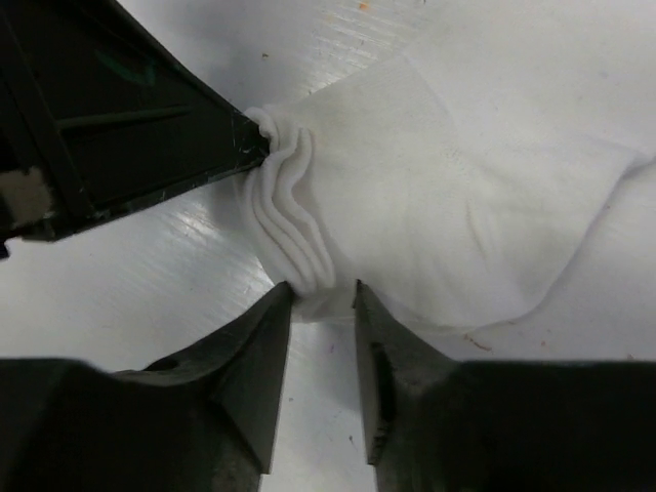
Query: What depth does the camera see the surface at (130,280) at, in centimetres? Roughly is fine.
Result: Roughly 19 centimetres.
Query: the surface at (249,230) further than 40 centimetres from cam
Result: no
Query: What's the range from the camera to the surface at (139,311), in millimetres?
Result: Roughly 188 millimetres from the viewpoint.
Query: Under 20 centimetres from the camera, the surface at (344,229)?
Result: yes
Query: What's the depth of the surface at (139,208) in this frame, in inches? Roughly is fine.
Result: 4 inches, roughly.
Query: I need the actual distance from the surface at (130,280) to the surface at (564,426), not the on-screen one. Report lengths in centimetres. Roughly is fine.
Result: Estimated: 19 centimetres.
